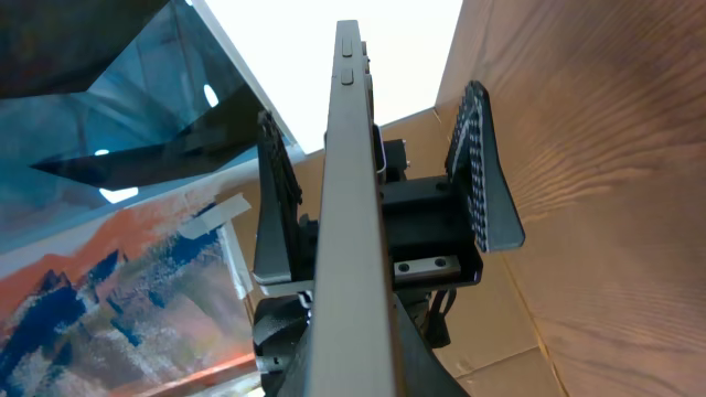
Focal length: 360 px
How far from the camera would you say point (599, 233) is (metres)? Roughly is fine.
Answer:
0.43 metres
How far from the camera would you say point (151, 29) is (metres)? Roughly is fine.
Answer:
0.47 metres
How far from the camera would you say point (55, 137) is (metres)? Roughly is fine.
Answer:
0.63 metres
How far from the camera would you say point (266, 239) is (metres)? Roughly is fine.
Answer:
0.17 metres
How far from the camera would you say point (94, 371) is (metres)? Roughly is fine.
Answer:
0.84 metres
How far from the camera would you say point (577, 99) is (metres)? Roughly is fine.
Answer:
0.38 metres
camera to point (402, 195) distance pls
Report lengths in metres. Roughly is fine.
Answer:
0.21 metres
